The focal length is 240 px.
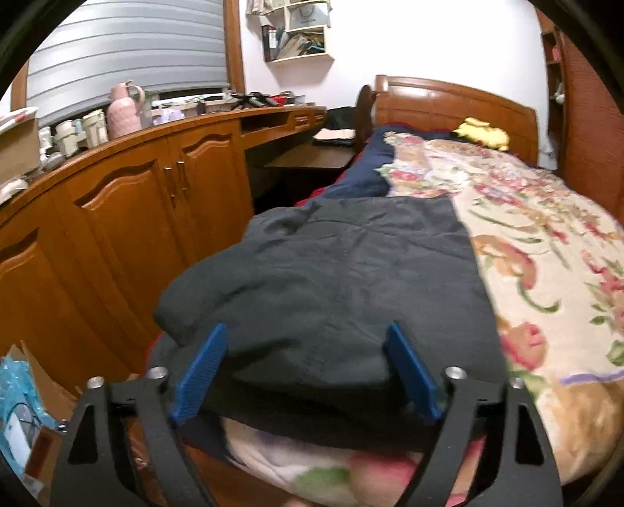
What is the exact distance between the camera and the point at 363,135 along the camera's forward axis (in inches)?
40.26

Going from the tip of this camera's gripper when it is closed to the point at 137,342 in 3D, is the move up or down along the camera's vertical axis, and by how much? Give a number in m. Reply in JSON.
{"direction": "down", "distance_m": 0.188}

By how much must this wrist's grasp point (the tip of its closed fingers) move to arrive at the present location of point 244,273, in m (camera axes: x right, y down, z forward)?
(-0.039, -0.028, 0.021)

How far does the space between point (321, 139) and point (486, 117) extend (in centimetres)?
122.7

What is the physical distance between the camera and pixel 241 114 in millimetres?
770

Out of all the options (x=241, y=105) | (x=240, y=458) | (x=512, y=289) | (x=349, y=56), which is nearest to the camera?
(x=240, y=458)

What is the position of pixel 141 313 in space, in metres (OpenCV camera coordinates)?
(-0.450, 0.139, 0.544)

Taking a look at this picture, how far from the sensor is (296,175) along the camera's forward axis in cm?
110.0

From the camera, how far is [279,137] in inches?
43.58

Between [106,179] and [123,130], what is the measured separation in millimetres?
322

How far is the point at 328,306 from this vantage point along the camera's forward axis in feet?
0.455

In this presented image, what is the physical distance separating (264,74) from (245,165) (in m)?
1.128

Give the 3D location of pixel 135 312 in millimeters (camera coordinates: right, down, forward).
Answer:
(-457, 133, 523)

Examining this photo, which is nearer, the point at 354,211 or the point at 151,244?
the point at 354,211

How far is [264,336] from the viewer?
120 mm

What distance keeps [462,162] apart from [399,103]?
2.655ft

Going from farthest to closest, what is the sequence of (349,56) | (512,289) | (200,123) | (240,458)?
1. (349,56)
2. (200,123)
3. (512,289)
4. (240,458)

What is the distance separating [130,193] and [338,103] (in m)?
1.650

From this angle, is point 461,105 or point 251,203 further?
point 461,105

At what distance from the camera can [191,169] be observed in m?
0.629

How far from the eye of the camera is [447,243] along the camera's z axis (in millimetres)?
208

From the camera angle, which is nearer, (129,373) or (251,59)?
(129,373)

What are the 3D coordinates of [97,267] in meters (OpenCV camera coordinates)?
(-0.478, 0.011, 0.403)

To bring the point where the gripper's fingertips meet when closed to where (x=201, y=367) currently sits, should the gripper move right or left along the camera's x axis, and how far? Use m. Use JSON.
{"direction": "left", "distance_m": 0.040}

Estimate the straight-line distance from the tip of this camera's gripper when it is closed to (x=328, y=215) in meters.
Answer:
0.148

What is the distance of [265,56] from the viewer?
1263mm

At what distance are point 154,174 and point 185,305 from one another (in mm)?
558
